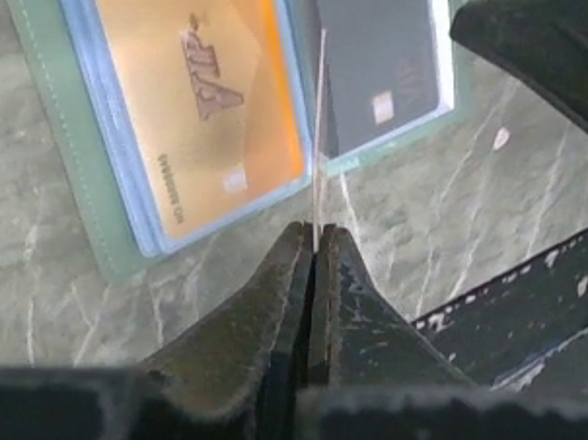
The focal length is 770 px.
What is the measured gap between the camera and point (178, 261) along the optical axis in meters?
0.264

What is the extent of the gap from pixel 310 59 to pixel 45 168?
9.2 centimetres

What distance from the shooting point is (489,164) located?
339 mm

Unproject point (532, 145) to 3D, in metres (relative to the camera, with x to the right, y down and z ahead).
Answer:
(0.113, -0.035, 0.352)

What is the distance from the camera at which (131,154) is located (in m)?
0.236

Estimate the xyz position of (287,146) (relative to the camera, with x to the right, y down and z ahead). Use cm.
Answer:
(-0.2, -2.6, 26.4)

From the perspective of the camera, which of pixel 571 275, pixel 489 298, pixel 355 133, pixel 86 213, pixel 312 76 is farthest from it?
pixel 571 275

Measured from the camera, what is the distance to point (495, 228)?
1.176 feet

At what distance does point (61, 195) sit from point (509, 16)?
0.472 feet

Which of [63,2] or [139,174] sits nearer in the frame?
[63,2]

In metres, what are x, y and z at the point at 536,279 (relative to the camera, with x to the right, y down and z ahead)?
(0.126, 0.031, 0.391)

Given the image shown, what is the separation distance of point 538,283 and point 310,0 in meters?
0.216

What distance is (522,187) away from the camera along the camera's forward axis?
35.9 centimetres

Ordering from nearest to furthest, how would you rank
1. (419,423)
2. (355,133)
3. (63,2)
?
(419,423)
(63,2)
(355,133)

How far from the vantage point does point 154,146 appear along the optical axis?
239 mm

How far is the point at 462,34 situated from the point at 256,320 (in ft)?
0.531

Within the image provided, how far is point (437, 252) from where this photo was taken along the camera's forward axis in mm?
340

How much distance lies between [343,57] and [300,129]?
30mm

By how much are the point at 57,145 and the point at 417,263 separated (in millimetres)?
169

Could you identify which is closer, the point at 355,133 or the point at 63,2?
the point at 63,2

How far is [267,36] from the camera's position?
244 millimetres

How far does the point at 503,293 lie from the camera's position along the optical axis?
1.239 feet

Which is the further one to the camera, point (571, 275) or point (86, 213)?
point (571, 275)
